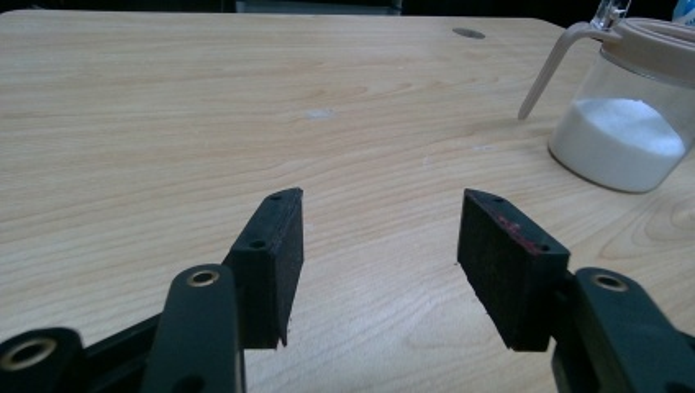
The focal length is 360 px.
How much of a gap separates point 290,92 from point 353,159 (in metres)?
0.103

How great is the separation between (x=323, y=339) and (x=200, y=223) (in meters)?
0.085

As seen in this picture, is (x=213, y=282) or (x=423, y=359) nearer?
(x=213, y=282)

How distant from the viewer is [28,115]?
0.741ft

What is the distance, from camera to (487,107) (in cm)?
32.8

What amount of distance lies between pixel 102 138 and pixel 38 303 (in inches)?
4.66

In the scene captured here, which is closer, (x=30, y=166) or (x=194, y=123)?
(x=30, y=166)

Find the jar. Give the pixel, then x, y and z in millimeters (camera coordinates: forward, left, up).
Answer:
(626, 123), at (223, -176, 46)

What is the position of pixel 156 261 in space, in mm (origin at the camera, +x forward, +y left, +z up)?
(156, 84, -28)

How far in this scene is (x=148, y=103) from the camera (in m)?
0.256

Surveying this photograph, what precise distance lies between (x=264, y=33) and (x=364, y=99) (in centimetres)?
17.9

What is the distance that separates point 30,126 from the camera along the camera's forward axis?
0.217 m

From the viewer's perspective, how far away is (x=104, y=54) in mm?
309

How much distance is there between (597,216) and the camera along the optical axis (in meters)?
0.220

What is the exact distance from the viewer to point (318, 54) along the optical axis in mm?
375

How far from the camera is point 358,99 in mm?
305

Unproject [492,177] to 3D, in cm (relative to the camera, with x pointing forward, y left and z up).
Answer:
(23.9, -9.7, 1.3)

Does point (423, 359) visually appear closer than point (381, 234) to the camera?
Yes
